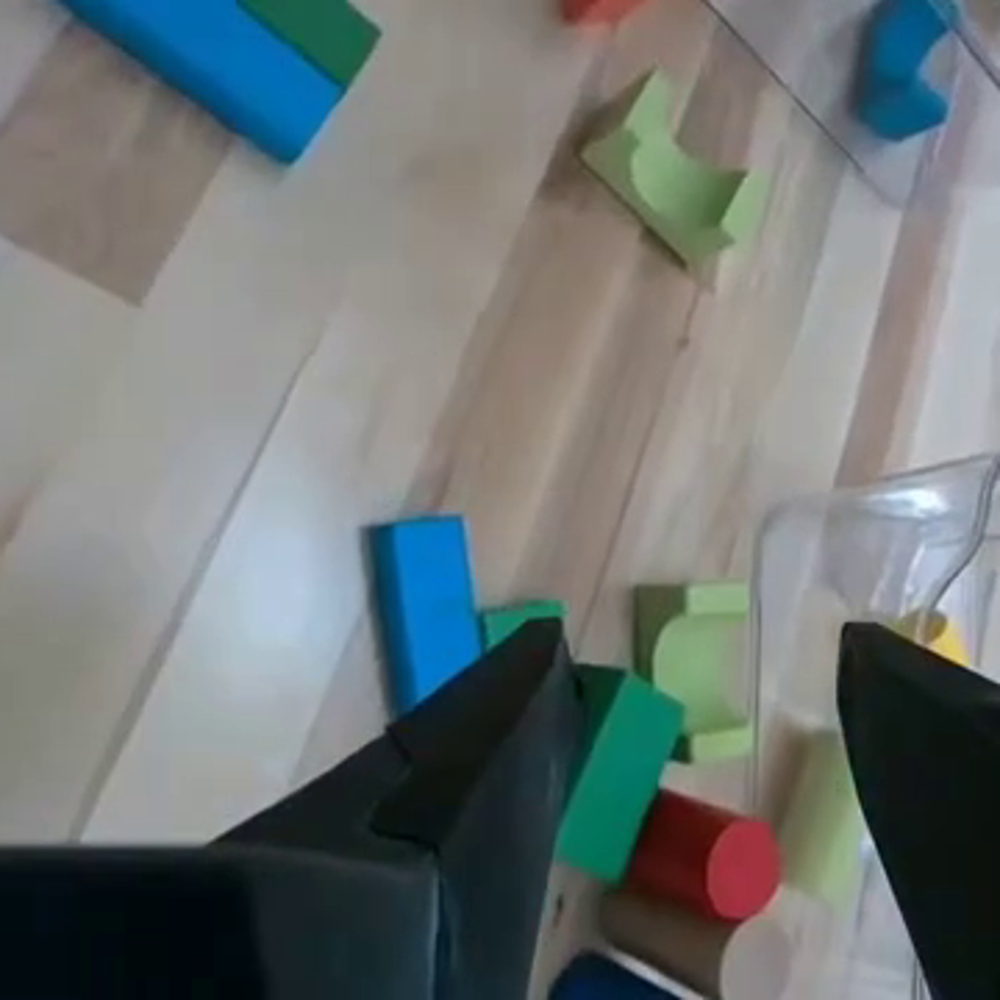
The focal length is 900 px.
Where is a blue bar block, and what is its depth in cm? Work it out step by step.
Location: (431, 634)
Opposite edges: (379, 620), (472, 605)
Size in pixels = sqrt((472 - 379)**2 + (620 - 605)**2) = 94 px
Real size ~ 2.7 cm
Distance = focal length * real size / size in pixels = 900 * 2.7 / 94 = 25.9 cm
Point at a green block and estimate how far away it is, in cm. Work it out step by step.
Location: (634, 712)
Opposite edges: (606, 879), (632, 675)
Size in pixels = sqrt((632 - 606)**2 + (879 - 675)**2) = 206 px
Real size ~ 6.3 cm
Distance = focal length * real size / size in pixels = 900 * 6.3 / 206 = 27.5 cm
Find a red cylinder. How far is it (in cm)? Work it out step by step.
Location: (704, 865)
Opposite edges: (639, 836), (776, 882)
Size in pixels = sqrt((776 - 639)**2 + (882 - 836)**2) = 145 px
Real size ~ 4.5 cm
Distance = focal length * real size / size in pixels = 900 * 4.5 / 145 = 27.9 cm
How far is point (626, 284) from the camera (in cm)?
33.4
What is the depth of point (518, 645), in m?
0.10
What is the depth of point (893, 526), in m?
0.42
